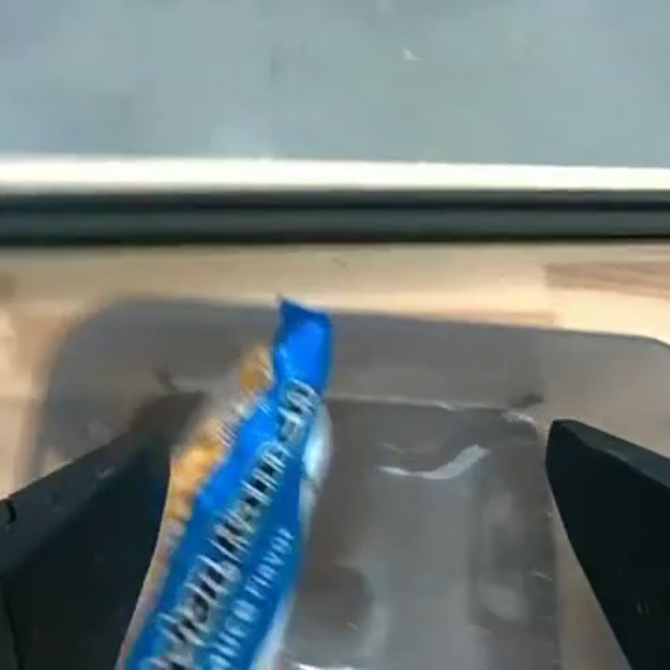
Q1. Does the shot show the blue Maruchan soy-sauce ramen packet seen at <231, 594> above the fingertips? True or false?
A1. false

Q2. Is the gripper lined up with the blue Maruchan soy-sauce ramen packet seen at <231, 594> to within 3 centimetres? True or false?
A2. false

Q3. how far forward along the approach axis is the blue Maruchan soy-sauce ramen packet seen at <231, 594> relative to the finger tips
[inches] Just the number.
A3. 0.3

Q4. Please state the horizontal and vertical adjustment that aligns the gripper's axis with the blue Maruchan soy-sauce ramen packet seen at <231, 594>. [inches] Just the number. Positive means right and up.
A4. (-1.0, -1.6)

